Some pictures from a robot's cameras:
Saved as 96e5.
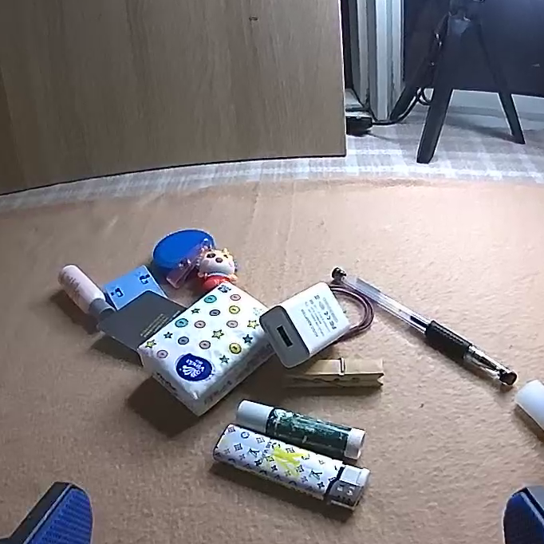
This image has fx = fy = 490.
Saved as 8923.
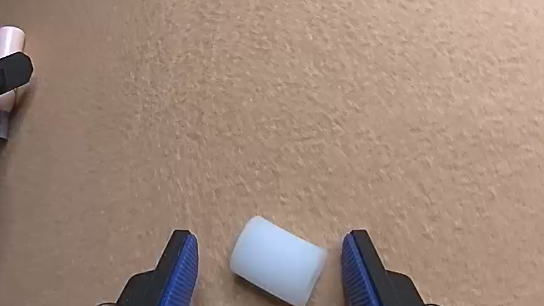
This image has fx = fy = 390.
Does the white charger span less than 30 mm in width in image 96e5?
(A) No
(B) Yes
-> A
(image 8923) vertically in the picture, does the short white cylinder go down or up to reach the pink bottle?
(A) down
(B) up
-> B
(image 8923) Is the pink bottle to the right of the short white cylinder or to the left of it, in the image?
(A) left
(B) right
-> A
